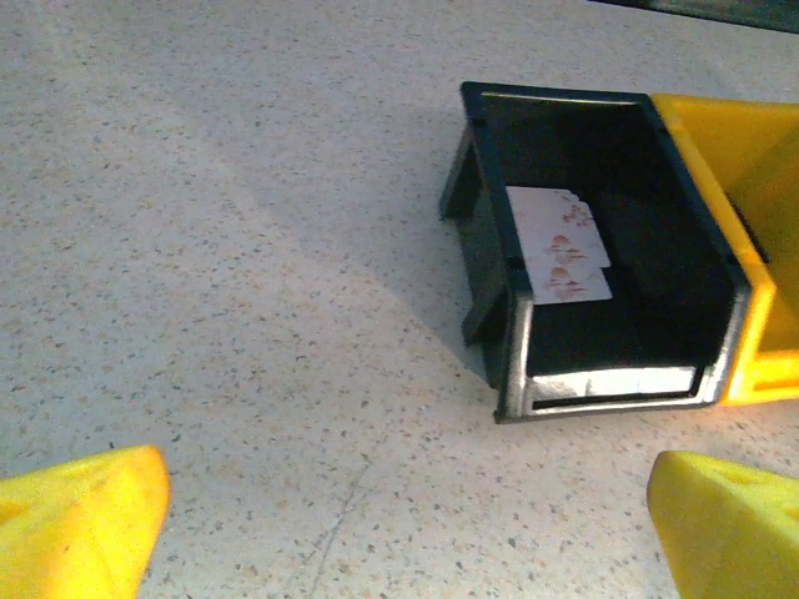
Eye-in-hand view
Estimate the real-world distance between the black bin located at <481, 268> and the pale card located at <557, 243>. That's roughly 7.4 centimetres.
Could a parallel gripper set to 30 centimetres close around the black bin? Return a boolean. true
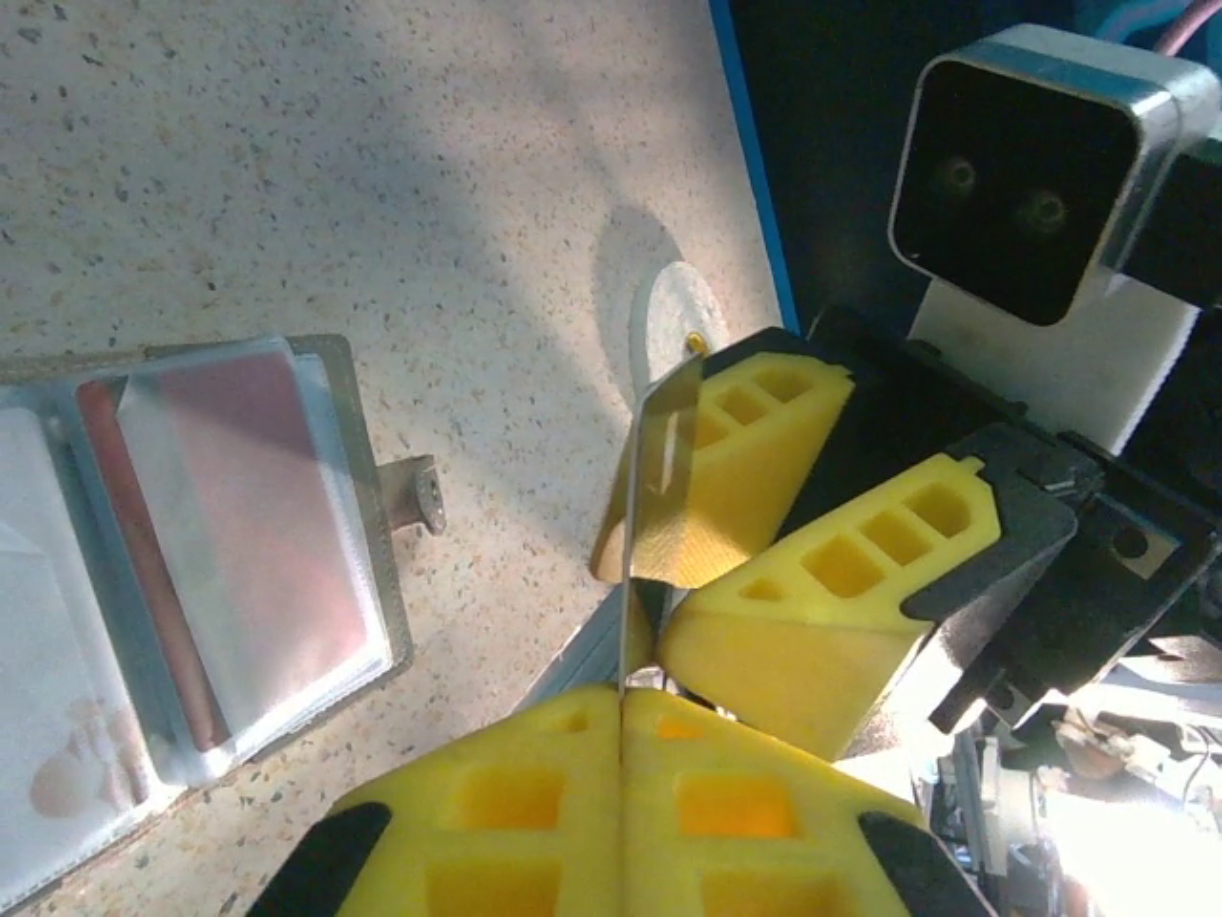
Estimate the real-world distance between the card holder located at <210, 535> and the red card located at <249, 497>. That's roughly 1.3 centimetres.
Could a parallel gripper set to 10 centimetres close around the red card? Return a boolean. true
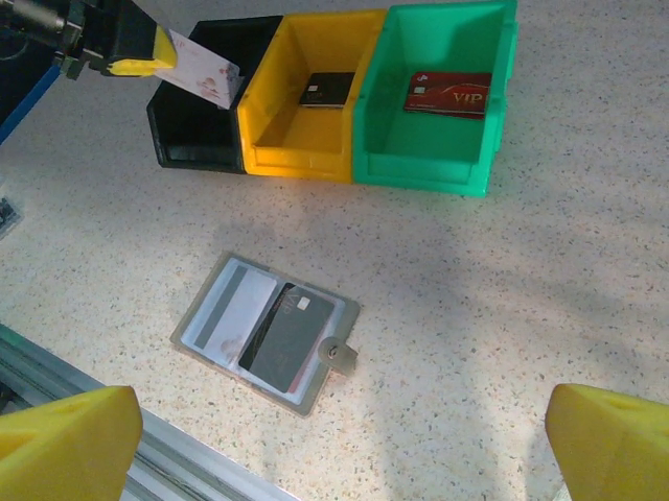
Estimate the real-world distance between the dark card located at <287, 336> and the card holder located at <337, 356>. That's roughly 6.1 centimetres.
